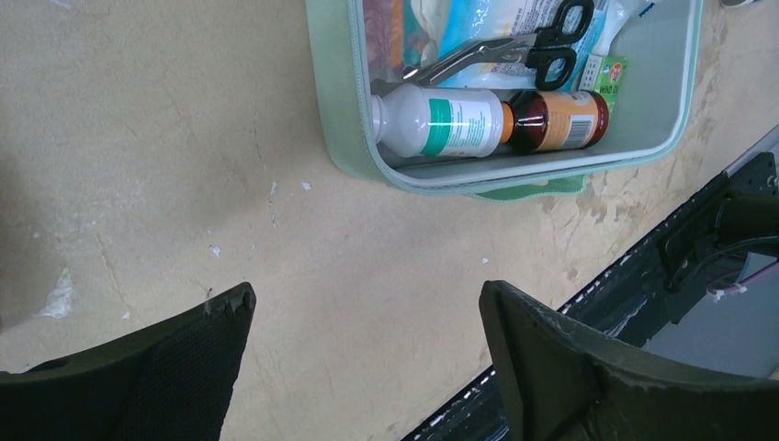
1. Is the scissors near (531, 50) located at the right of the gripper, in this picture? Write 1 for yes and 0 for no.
1
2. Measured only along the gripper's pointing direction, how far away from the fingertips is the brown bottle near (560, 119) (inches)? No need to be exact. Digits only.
6
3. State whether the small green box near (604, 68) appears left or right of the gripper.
right
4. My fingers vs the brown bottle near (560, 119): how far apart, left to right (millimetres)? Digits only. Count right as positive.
124
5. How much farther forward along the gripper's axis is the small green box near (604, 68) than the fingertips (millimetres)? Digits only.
207
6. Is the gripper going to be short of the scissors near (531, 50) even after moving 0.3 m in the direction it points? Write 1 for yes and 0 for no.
0
